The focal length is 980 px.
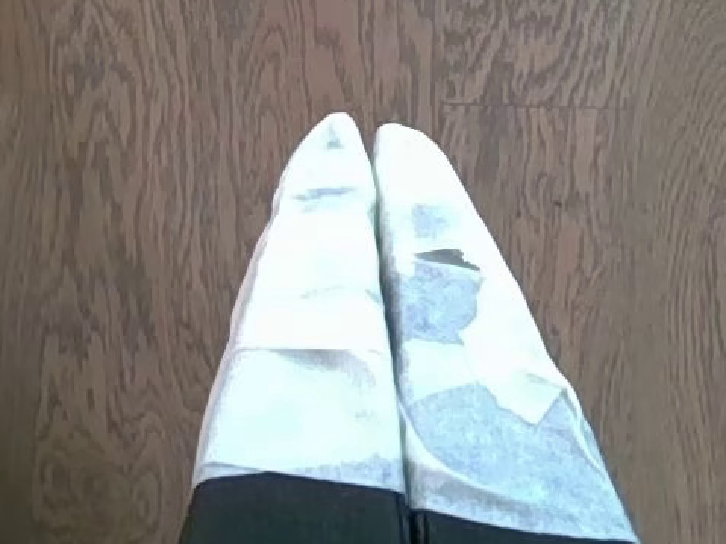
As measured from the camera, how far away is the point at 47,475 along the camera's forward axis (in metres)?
0.633

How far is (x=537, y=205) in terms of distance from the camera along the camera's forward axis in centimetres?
66.8

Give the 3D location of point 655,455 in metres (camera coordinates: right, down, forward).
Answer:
(0.193, 0.121, 0.677)

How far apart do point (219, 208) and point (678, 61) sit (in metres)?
0.329

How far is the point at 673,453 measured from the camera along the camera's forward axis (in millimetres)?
679

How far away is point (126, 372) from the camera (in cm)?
63.9

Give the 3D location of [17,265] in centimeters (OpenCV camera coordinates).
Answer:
(-23.0, -0.4, 63.1)

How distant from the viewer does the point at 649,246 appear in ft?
2.217

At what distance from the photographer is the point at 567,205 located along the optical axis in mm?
670

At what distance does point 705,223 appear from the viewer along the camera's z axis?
680mm

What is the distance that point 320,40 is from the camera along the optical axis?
0.653 meters

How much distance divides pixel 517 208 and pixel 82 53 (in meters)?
0.312

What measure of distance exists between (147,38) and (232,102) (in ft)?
0.237

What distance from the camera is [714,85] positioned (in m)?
0.680

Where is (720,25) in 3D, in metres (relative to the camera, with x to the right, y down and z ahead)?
(0.244, -0.171, 0.681)

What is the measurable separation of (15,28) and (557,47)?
369 mm

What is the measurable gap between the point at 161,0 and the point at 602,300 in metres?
0.360
